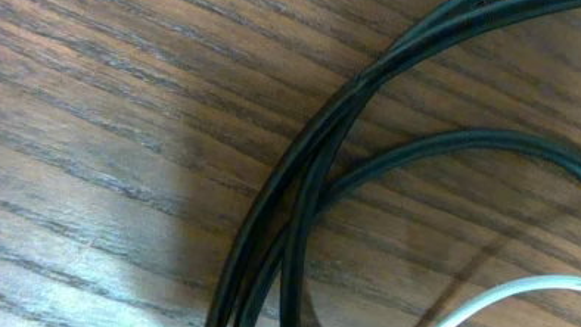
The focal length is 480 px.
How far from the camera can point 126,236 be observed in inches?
4.13

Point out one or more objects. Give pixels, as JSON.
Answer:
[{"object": "white cable", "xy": [566, 286]}]

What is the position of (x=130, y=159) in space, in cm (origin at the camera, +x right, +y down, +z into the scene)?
(-3.3, -0.1, 10.3)

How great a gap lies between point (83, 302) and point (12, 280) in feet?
0.048

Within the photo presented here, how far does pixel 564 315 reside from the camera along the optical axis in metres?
0.117

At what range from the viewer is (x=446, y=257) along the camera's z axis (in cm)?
11.2

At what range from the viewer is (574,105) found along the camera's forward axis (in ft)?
0.365

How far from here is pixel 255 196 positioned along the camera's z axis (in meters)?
0.107

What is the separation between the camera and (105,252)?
0.344ft

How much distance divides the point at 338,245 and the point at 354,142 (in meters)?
0.024

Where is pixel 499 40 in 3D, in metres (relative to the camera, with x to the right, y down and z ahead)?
(0.048, -0.028, 0.108)

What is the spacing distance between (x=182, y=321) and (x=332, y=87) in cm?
6.2

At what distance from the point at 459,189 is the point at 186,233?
0.208 ft

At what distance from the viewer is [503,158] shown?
111mm

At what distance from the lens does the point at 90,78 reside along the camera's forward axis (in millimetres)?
101
